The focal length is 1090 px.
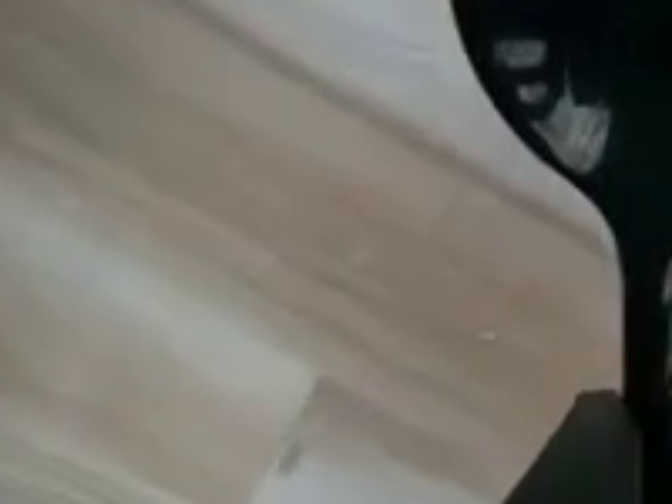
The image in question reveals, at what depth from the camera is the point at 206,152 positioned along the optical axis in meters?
0.150

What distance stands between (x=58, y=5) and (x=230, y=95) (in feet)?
0.081

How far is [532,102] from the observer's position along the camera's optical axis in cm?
9.9

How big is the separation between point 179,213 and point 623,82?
0.074 meters

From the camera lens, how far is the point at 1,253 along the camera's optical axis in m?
0.159

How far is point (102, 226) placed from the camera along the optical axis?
155 millimetres

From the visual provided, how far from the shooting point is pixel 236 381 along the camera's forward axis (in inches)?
6.11

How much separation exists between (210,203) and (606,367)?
5.8 cm

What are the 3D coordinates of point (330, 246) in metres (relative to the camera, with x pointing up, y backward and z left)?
(0.001, -0.149, 0.000)

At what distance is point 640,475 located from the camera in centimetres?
8.2

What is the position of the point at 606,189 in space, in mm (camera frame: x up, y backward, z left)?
(6, -99, -25)

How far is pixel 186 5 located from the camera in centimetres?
14.7

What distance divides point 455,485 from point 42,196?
0.068m

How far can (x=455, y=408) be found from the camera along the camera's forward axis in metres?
0.149

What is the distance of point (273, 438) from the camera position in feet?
0.511

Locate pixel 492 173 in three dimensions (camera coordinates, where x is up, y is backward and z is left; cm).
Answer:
(1.0, -14.2, -2.1)

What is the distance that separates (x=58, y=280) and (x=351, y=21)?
0.176 feet
